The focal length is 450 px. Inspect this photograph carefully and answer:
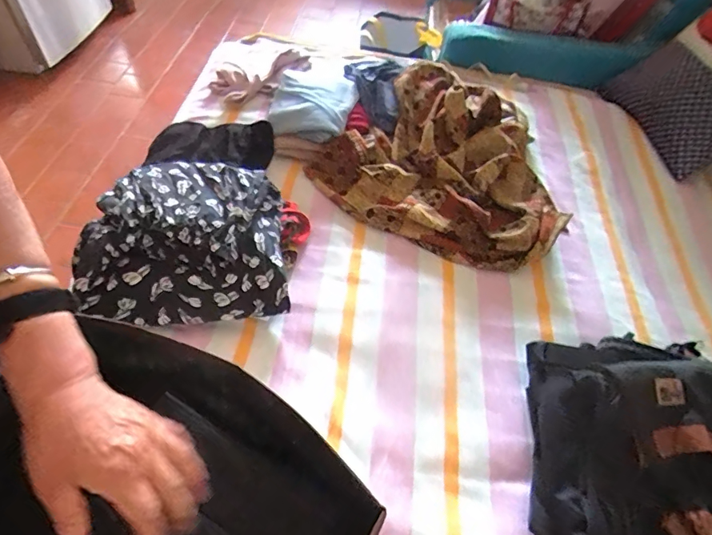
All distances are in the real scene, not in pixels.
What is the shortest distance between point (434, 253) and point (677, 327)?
16.36 inches

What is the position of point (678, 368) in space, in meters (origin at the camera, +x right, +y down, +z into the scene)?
(0.411, 0.129, 0.569)

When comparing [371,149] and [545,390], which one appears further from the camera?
[371,149]

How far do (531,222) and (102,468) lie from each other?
28.00 inches

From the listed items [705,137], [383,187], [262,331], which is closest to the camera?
[262,331]

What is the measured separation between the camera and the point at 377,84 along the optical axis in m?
0.980

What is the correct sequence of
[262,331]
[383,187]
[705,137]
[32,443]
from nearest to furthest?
1. [32,443]
2. [262,331]
3. [383,187]
4. [705,137]

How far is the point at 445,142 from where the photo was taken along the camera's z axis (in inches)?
35.31

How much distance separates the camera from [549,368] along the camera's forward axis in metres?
0.623

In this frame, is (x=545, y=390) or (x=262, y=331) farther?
(x=262, y=331)

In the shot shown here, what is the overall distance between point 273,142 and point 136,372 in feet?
1.772

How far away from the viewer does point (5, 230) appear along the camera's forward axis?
338 mm

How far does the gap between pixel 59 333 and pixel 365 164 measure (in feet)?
2.038

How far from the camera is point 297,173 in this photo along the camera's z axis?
2.886 feet

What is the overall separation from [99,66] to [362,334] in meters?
1.967

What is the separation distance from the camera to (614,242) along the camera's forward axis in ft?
2.765

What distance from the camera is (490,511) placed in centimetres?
56.2

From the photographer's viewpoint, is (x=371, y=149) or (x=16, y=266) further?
(x=371, y=149)

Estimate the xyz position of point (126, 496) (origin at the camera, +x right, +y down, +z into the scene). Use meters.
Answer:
(-0.171, 0.170, 0.332)

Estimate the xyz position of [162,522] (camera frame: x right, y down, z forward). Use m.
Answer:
(-0.153, 0.201, 0.351)

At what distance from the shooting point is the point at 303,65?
1.082 m

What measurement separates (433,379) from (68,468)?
0.462 meters

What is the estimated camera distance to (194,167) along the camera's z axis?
0.736m
